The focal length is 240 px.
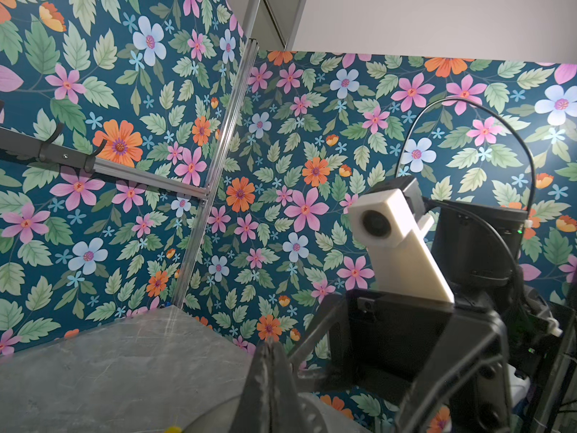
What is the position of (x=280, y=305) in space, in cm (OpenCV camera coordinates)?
(-3.1, 27.3, 79.3)

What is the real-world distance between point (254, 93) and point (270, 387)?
954 millimetres

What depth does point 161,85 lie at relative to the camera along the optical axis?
617mm

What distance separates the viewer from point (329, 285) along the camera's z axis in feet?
2.46

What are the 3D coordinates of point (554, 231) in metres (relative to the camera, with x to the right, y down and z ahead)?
(0.610, 0.033, 0.603)

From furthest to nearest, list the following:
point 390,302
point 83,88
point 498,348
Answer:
1. point 83,88
2. point 390,302
3. point 498,348

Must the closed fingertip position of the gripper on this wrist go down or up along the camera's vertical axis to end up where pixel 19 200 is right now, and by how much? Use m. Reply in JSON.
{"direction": "up", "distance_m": 0.081}

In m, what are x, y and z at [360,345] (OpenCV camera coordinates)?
(0.057, 0.097, 0.197)

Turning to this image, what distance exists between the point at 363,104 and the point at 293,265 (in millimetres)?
514

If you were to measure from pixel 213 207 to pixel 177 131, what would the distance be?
289 millimetres

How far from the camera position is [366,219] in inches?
7.08

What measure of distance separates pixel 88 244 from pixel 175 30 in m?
0.55

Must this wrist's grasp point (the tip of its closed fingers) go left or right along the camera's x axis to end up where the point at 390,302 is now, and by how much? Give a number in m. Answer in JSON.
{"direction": "right", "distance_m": 0.079}

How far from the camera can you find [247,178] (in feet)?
2.85

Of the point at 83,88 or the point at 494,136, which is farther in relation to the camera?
the point at 494,136

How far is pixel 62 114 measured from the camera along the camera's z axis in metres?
0.45

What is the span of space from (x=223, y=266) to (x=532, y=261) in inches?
33.76

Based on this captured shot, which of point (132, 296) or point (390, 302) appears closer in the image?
point (390, 302)

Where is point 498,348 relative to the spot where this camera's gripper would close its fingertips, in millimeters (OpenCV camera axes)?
(114, 11, 38)

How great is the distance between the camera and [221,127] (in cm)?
88.5

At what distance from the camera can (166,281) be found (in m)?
0.83

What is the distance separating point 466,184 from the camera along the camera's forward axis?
0.66 meters

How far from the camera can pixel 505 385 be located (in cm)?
13.3

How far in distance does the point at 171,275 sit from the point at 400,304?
2.822ft

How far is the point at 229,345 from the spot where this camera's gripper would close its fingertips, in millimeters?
747

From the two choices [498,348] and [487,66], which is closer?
[498,348]

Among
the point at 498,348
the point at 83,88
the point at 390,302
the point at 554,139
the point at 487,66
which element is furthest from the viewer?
the point at 487,66
